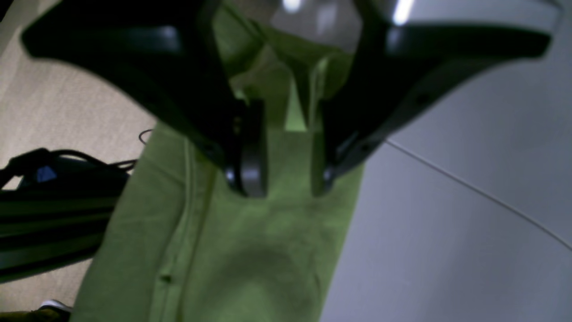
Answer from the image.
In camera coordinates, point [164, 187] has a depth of 15.1 centimetres.
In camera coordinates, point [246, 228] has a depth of 14.8 centimetres.
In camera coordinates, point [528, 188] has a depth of 14.5 centimetres.
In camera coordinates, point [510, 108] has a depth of 15.2 centimetres.
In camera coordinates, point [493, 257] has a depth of 14.2 centimetres.
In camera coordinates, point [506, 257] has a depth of 14.1 centimetres.
